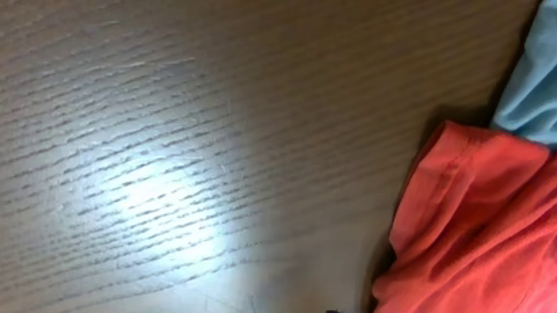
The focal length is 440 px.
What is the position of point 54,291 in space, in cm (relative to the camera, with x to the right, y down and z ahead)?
(-10.8, 6.5, 20.4)

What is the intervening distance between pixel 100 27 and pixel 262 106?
69 millimetres

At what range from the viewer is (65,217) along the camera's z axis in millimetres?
188

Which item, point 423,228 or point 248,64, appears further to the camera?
point 423,228

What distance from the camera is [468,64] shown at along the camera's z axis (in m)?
0.203

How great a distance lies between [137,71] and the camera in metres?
0.169

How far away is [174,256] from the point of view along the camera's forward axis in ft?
0.692

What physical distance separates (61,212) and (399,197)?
0.530ft

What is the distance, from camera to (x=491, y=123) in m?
0.212

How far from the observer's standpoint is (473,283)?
0.238 m

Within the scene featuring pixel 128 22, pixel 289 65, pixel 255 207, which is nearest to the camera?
pixel 128 22

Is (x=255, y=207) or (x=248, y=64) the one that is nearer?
(x=248, y=64)

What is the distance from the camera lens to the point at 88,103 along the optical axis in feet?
0.558

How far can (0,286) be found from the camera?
195 mm

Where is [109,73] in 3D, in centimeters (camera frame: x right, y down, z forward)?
(-6.4, -3.1, 16.7)

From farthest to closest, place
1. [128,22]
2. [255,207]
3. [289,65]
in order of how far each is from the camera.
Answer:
[255,207] > [289,65] > [128,22]

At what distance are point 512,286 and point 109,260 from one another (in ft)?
0.701

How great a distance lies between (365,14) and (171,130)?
3.61 inches

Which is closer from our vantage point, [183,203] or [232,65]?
[232,65]

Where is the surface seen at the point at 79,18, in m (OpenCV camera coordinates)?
(-0.071, -0.049, 0.157)

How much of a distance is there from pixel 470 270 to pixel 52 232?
207mm

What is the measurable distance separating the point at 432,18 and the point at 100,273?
18.8cm

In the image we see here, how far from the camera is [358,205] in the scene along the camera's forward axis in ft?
0.735
